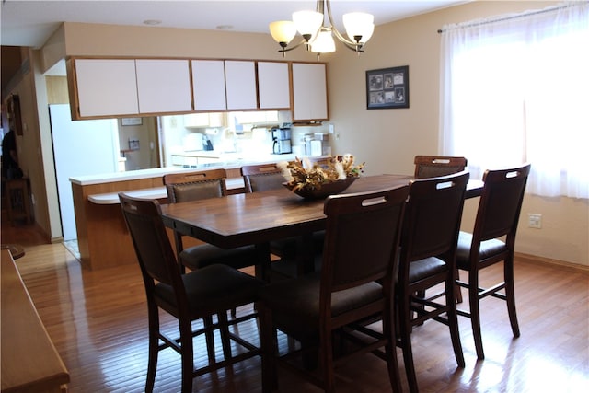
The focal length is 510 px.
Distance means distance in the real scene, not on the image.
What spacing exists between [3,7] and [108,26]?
3.37ft

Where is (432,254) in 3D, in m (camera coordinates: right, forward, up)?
(0.67, 2.46, -0.28)

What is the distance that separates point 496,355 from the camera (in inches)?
107

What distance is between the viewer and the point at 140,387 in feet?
8.44

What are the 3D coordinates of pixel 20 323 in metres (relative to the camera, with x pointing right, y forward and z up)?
(-0.65, 1.21, -0.30)

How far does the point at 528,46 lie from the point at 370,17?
1.88m

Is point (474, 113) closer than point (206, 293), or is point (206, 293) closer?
point (206, 293)

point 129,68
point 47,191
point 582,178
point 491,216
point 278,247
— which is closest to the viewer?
point 491,216

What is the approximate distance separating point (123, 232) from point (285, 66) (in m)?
2.61

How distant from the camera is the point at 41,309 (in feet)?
12.4

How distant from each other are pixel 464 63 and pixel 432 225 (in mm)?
2701

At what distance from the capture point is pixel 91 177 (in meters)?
4.80

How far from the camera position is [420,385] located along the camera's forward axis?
246 centimetres

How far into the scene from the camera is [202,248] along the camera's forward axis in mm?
3131

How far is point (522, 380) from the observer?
2461 mm

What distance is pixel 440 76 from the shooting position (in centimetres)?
480

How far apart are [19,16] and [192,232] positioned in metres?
3.08

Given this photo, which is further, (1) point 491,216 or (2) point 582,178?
(2) point 582,178

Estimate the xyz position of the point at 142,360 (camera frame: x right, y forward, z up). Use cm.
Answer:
(-86, 288, -93)

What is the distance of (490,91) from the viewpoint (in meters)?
4.43

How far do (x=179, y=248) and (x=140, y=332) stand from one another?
2.01ft

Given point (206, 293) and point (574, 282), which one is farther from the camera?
point (574, 282)

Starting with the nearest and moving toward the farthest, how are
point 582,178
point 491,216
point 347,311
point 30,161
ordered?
point 347,311, point 491,216, point 582,178, point 30,161
